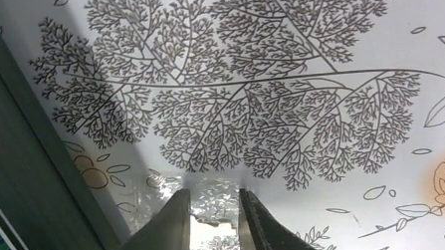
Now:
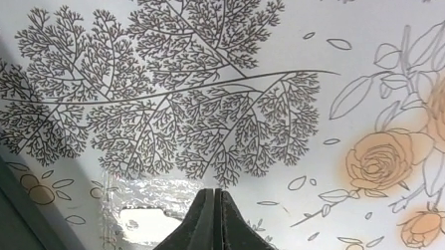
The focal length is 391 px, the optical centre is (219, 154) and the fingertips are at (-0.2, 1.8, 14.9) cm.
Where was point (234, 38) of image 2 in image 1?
[330, 26]
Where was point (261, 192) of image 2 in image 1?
[333, 198]
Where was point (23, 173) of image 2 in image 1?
[78, 154]
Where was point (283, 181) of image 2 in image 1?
[359, 189]
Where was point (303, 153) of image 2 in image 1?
[386, 161]
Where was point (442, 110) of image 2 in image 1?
out of view
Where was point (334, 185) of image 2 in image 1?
[416, 199]
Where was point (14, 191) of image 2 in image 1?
[69, 173]
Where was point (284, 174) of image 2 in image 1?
[361, 182]
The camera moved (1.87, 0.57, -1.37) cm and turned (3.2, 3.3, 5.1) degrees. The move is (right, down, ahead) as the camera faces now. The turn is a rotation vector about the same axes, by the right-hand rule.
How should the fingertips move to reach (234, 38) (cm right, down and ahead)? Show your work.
Same point in image 1: (330, 26)
Lens distortion: small
With the camera's turn undone = (330, 26) rotated by (-3.2, -3.3, -5.1) degrees = (294, 43)
Parallax in x = 294 − 234 = 60 px
Pixels from centre = 294 − 219 = 75 px
Depth = (focal length × move right − pixels from centre × move ahead) ÷ parallax = (391 × 1.87 − 75 × (-1.37)) ÷ 60 = (731.17 − (-102.75)) ÷ 60 = 833.92 ÷ 60 = 13.9 cm
Right of the camera = (x − centre x) × depth ÷ focal length = (234 − 219) × 13.9 ÷ 391 = 0.5 cm
Down from the camera = (y − centre y) × depth ÷ focal length = (38 − 154) × 13.9 ÷ 391 = -4.1 cm
From the fingertips = (right, down, depth) − fingertips = (0.5, -4.1, 13.9) − (-0.2, 1.8, 14.9) = (0.7, -5.9, -1.0) cm
Between the fingers? no
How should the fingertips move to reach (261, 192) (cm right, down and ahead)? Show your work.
Same point in image 1: (333, 198)
Lens distortion: small
With the camera's turn undone = (333, 198) rotated by (-3.2, -3.3, -5.1) degrees = (314, 210)
Parallax in x = 314 − 261 = 53 px
Pixels from centre = 314 − 219 = 95 px
Depth = (focal length × move right − pixels from centre × move ahead) ÷ parallax = (391 × 1.87 − 95 × (-1.37)) ÷ 53 = (731.17 − (-130.15)) ÷ 53 = 861.32 ÷ 53 = 16.3 cm
Right of the camera = (x − centre x) × depth ÷ focal length = (261 − 219) × 16.3 ÷ 391 = 1.8 cm
Down from the camera = (y − centre y) × depth ÷ focal length = (192 − 154) × 16.3 ÷ 391 = 1.6 cm
From the fingertips = (right, down, depth) − fingertips = (1.8, 1.6, 16.3) − (-0.2, 1.8, 14.9) = (2.0, -0.2, 1.4) cm
Between the fingers? maybe
